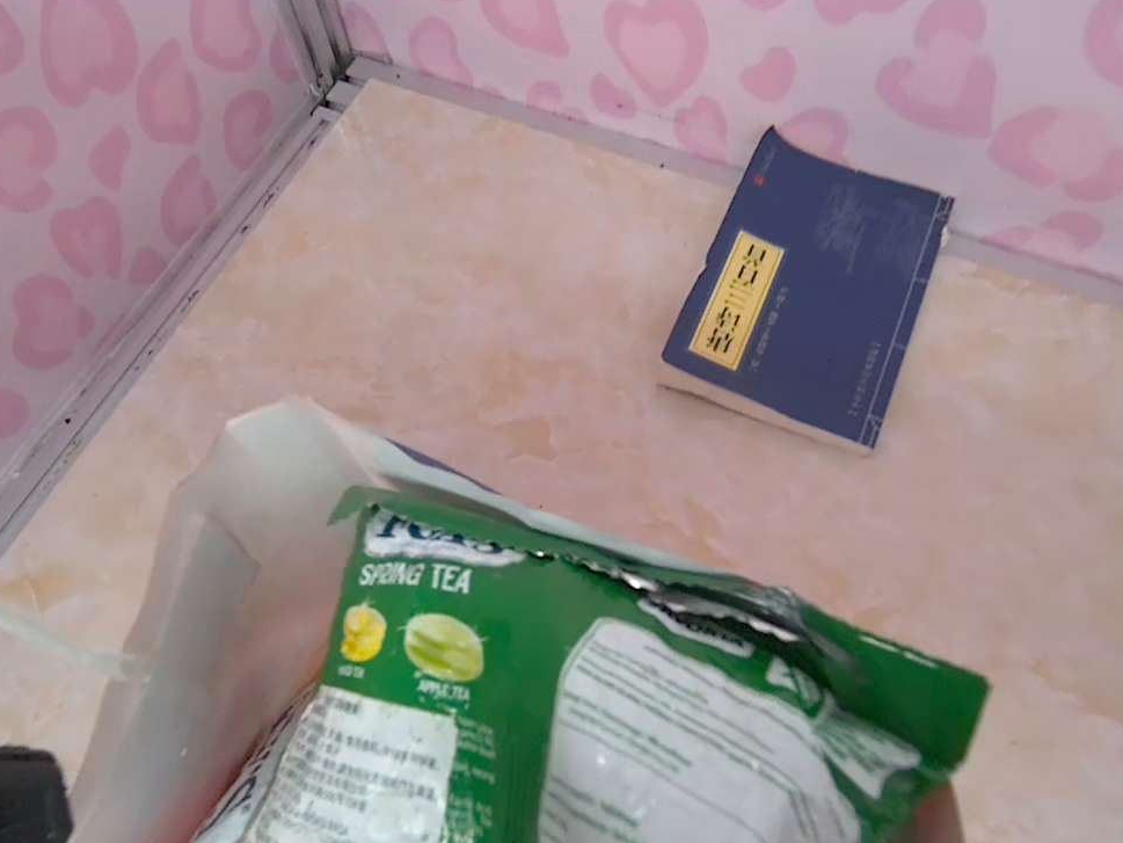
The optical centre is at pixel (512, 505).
> Give three numbers, x, y, z, in cm: the position of the blue booklet relative to the camera, with axes x right, y down, z forward.
(16.9, -11.4, 46.7)
> Express the location of the green packet relative to the camera as a 3D vector in cm, with the axes being x right, y down, z forward.
(1.5, 3.6, 13.2)
